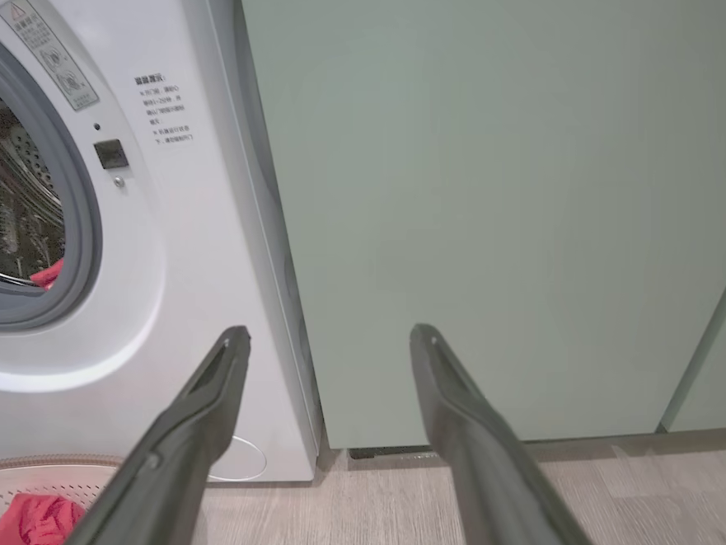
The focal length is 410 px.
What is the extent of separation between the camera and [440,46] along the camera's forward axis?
0.304 metres

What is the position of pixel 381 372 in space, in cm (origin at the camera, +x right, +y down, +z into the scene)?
(2.1, 11.6, 46.3)

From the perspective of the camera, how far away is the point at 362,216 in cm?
36.6

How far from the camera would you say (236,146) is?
33.0cm

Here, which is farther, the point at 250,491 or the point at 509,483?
the point at 250,491

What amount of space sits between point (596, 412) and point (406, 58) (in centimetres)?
46.6

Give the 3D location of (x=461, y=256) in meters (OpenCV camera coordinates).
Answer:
(0.091, -0.014, 0.390)

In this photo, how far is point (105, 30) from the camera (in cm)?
27.5

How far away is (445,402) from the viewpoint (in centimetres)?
8.3

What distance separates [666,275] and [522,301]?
5.36 inches

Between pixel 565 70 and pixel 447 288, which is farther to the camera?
pixel 447 288

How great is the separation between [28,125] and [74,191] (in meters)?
0.061

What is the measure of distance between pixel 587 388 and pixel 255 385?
15.45 inches

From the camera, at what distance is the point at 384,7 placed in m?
0.290

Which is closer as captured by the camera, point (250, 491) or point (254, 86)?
point (254, 86)

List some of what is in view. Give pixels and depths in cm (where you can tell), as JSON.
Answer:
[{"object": "clothes", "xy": [47, 274]}, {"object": "floor", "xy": [664, 504], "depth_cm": 53.6}]

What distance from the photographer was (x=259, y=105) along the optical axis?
0.327 meters

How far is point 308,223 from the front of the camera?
1.204 ft
